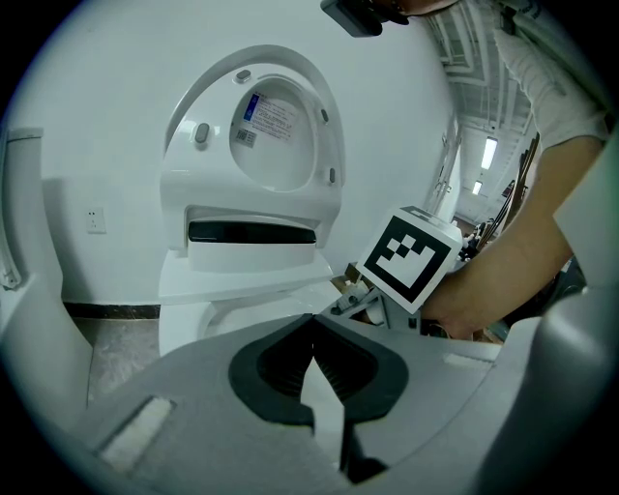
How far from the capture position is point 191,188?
0.608 feet

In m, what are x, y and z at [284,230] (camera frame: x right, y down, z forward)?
(-0.060, -0.035, 0.339)

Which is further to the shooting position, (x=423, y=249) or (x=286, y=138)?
(x=286, y=138)

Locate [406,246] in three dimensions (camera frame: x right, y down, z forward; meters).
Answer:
(0.073, 0.001, 0.099)

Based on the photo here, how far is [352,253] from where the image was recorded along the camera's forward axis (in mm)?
1016

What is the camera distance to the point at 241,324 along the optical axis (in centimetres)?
32.9

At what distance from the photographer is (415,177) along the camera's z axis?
1.059 meters

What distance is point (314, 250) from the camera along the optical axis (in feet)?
1.311

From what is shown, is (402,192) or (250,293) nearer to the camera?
(250,293)

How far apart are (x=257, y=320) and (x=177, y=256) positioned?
255mm

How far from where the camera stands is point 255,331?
78mm

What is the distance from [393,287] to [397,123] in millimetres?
1062

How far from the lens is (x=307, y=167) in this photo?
0.342 metres

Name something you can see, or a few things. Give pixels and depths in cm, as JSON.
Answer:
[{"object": "label", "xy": [271, 120], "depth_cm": 29.4}]

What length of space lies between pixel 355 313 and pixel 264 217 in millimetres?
257

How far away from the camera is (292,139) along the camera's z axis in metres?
0.341

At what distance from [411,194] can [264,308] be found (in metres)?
1.461

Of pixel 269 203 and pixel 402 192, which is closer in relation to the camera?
pixel 269 203
